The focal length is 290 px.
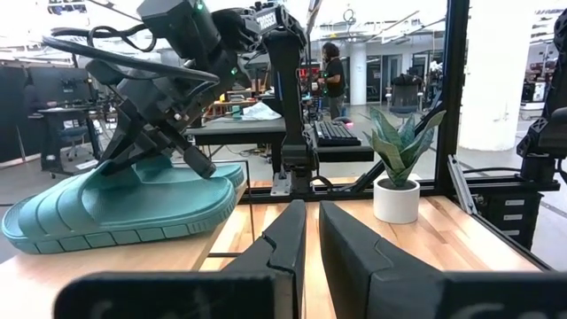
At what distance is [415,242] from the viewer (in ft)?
1.74

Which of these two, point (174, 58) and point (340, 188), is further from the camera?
point (340, 188)

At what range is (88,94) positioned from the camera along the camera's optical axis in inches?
149.75

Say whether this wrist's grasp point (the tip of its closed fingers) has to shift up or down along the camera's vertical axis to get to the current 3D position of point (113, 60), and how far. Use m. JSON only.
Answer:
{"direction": "up", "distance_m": 0.112}

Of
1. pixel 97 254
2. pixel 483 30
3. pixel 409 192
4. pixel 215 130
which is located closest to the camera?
pixel 97 254

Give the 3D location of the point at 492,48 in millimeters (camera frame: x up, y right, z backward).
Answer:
(1340, 2420, -3335)

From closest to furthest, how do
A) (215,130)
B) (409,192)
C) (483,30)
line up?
1. (409,192)
2. (215,130)
3. (483,30)

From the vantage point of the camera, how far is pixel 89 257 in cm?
27.9

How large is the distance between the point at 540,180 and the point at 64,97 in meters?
4.62

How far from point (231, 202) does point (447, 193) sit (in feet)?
1.98

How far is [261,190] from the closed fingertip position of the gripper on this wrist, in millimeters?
684

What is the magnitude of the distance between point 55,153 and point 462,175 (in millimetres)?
4376

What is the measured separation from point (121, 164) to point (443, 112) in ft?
1.78

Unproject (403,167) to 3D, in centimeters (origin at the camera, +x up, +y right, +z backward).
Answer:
(-0.9, 24.0, -58.5)

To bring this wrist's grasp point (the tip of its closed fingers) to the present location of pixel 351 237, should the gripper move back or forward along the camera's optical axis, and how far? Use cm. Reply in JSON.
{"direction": "back", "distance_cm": 3.5}

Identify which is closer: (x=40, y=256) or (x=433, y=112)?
(x=40, y=256)

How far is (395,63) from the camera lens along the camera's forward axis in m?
4.19

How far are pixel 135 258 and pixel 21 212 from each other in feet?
0.47

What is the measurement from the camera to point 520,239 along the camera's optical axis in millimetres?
748

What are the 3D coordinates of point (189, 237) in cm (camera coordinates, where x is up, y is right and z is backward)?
(-8.0, -10.3, -30.3)

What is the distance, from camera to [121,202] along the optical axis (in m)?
0.34

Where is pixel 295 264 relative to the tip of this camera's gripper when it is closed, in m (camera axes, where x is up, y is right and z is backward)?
(-0.003, -0.008, 0.049)

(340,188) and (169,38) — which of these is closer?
(169,38)

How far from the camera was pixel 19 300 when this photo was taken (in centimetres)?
22.6

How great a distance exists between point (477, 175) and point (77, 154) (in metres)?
4.36

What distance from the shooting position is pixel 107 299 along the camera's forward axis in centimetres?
3.6

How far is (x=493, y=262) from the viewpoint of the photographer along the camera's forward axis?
1.497 feet
